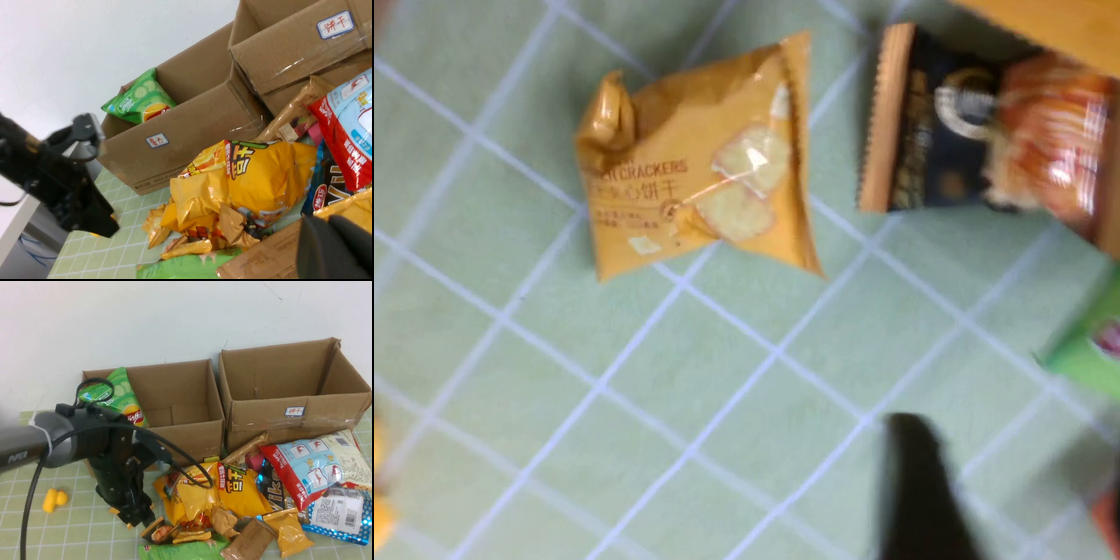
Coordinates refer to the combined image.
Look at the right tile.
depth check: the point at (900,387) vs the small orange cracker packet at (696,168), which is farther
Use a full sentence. Of the point at (900,387) and the small orange cracker packet at (696,168), the more distant from the viewpoint is the point at (900,387).
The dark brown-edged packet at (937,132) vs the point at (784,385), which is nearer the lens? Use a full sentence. Comparing how far the dark brown-edged packet at (937,132) and the point at (784,385) are from the camera, the nearer is the dark brown-edged packet at (937,132).
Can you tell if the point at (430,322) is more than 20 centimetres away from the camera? yes
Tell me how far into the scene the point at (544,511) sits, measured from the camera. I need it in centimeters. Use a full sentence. The point at (544,511) appears at a camera distance of 27.3 centimetres.
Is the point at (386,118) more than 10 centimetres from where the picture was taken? yes
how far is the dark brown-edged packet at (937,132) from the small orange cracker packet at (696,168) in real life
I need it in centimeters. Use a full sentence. Measured point to point, the small orange cracker packet at (696,168) and the dark brown-edged packet at (937,132) are 7.2 centimetres apart.
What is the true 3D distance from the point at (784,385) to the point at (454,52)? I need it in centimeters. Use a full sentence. A straight line from the point at (784,385) to the point at (454,52) would be 15.2 centimetres long.
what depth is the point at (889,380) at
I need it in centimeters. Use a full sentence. The camera's distance to the point at (889,380) comes out to 25.2 centimetres.
